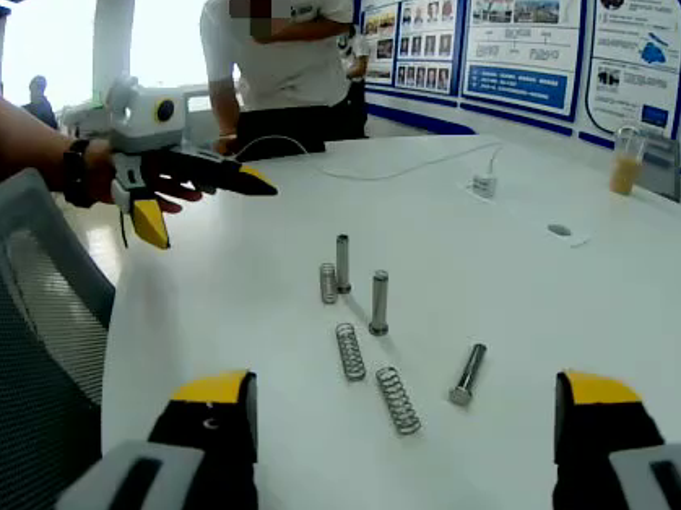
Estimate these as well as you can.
Q: quick check: pixel (338,358) or pixel (676,103) closer to cam?
A: pixel (338,358)
Q: whats closer to the camera pixel (405,10) or pixel (249,289)
A: pixel (249,289)
Q: Tell me the distance between the camera and pixel (363,187). Measure in mm. Number only.
A: 612
Q: In this image, is pixel (257,174) over 800 millimeters away from the camera? (yes/no)
A: no
